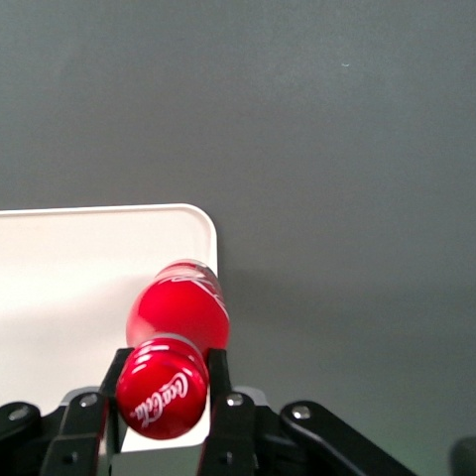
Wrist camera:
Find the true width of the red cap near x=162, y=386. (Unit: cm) I'd put it at 2.9 cm.
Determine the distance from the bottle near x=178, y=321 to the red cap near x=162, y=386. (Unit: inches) I'd say 1.9 in.
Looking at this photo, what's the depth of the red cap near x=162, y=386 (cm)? The depth is 11.8 cm.
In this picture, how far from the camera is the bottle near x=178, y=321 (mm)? About 166 mm from the camera.
